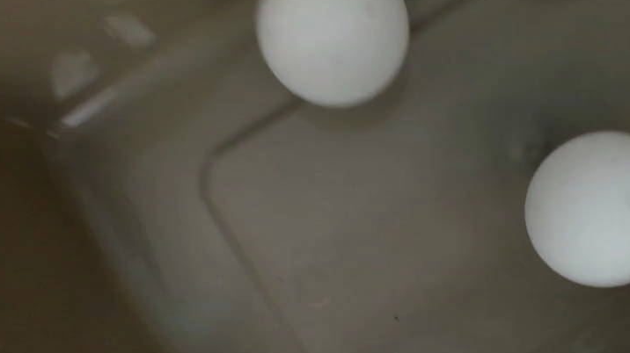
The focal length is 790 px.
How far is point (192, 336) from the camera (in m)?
0.233
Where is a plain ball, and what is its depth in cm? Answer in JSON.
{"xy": [604, 199], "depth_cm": 19.7}
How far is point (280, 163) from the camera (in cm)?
24.0
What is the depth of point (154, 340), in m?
0.232
